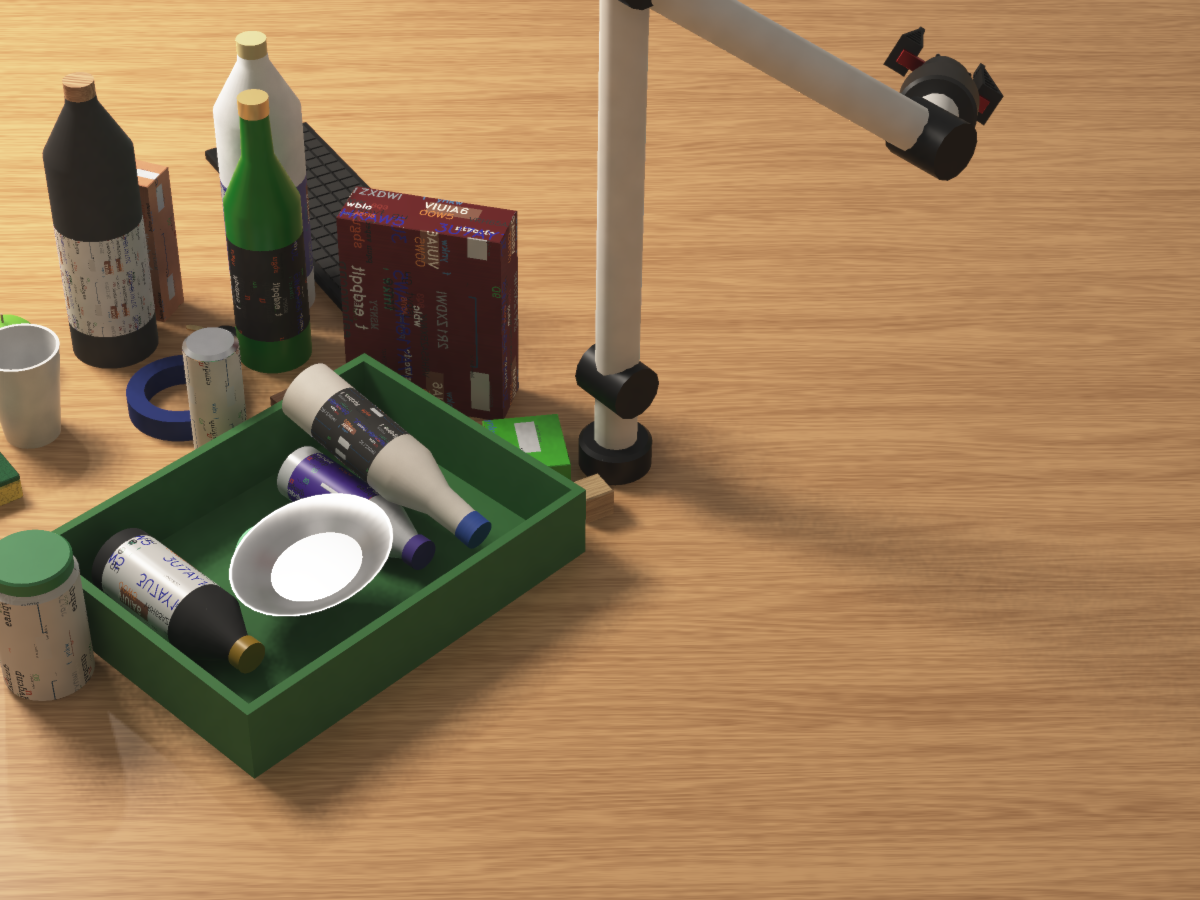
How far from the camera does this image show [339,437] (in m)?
2.108

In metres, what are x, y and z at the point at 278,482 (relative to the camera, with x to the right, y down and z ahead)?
(-0.303, 0.031, 2.167)

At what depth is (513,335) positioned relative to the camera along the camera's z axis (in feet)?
7.475

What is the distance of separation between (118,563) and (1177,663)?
942 mm

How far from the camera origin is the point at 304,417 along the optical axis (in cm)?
212.8

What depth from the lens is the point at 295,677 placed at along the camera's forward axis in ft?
6.251

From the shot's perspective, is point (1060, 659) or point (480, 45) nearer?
point (1060, 659)

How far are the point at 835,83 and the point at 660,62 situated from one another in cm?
93.8

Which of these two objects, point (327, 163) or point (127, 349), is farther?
point (327, 163)

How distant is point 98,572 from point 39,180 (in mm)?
748

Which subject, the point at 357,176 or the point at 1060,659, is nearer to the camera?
the point at 1060,659

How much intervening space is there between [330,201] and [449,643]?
0.717m

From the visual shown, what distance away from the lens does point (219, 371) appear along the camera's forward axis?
216.2cm

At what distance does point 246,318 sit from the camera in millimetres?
2319

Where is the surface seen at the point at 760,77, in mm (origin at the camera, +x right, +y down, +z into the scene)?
(198, -460, 2843)

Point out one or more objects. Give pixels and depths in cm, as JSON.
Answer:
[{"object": "cup", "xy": [29, 385], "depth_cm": 219.6}, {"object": "box", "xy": [433, 295], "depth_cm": 222.1}]

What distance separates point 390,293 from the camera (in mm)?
2232

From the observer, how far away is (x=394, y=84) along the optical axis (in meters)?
2.816
